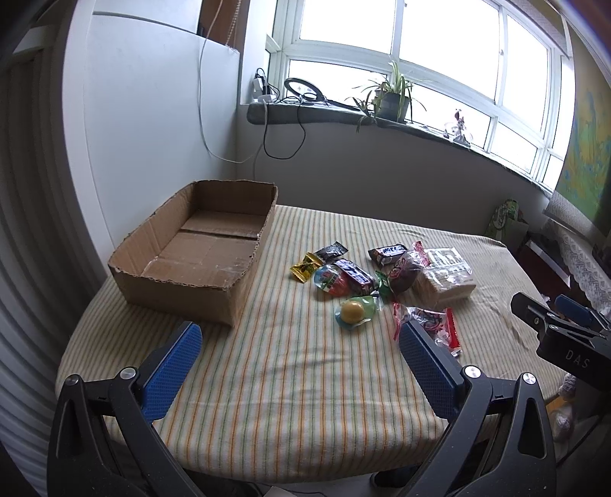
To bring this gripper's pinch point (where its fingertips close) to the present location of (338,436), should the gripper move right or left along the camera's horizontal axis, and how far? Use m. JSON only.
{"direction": "right", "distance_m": 0.032}

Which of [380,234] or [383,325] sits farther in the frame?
[380,234]

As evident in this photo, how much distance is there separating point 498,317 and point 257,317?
1.192ft

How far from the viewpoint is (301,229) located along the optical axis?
0.404m

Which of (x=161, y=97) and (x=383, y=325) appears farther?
(x=161, y=97)

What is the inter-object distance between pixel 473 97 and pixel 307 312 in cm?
184.1

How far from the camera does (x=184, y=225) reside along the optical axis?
369 millimetres

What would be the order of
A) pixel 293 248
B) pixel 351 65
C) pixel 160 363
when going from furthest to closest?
pixel 351 65, pixel 293 248, pixel 160 363

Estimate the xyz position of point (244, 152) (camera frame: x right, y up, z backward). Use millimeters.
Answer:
(-201, 359, -762)

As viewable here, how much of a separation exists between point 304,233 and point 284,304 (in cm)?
16.1

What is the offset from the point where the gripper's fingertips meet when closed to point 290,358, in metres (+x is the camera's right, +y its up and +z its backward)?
(-0.010, -0.065, -0.081)

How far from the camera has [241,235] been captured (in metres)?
0.361

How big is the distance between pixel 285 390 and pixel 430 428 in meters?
0.147

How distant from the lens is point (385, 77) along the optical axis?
1.105 metres

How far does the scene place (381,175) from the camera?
0.766 metres

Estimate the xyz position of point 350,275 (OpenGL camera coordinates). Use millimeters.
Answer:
(64, -28, -295)

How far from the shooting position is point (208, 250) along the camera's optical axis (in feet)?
1.072

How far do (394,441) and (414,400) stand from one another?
0.049 meters

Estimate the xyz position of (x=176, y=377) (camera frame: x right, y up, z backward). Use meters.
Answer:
(-0.050, -0.049, -0.075)

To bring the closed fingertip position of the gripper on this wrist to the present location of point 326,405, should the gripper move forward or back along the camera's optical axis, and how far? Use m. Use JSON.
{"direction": "forward", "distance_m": 0.045}

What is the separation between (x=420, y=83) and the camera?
1081 mm

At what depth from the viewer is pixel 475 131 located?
119.2 centimetres

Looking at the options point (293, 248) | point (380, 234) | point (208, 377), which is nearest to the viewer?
point (208, 377)

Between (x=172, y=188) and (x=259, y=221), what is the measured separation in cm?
21.7

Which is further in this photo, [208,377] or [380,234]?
[380,234]

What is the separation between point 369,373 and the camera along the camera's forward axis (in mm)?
204

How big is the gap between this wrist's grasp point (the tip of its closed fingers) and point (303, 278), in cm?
17.7
